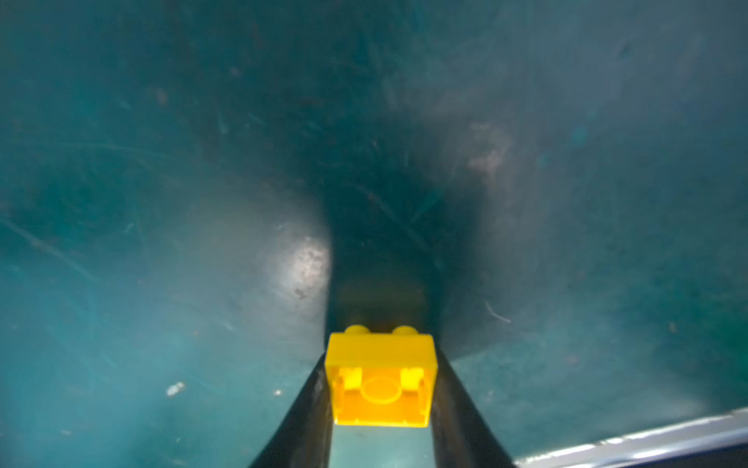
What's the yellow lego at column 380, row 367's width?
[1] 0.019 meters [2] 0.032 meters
[2] 0.032 meters

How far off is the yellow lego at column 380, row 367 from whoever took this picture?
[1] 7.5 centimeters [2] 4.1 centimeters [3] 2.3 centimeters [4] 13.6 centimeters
[1] 7.5 centimeters

